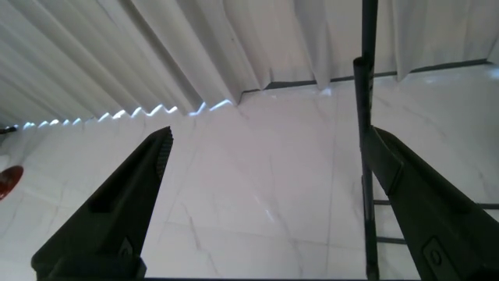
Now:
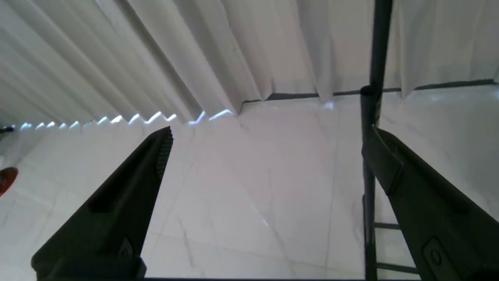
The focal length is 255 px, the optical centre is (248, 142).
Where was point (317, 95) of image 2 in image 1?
[315, 82]
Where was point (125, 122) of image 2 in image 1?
[128, 115]
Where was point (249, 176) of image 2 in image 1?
[251, 162]
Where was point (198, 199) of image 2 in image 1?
[202, 187]
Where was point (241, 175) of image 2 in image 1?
[243, 162]
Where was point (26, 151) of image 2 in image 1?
[29, 149]
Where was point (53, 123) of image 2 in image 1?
[56, 121]
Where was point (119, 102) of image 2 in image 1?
[121, 95]
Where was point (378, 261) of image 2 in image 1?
[378, 235]
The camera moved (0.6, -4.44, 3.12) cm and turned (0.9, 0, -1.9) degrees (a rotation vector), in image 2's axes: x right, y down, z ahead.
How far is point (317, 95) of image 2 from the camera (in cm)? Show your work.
Match in image 1: (315, 82)
Lens distortion: small
With the camera's turn undone = (315, 82) rotated by (-0.9, 0, 1.9) degrees = (317, 88)
Parallax in y = 88 - 95 = -7 px, too small to triangulate
Depth by eye: about 144.8 cm
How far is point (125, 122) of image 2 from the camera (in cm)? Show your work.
Match in image 1: (128, 115)
Lens distortion: small
With the camera's turn undone = (128, 115) rotated by (-0.9, 0, 1.9) degrees = (129, 115)
Parallax in y = 115 - 122 = -7 px, too small to triangulate
Depth by eye: about 194.6 cm
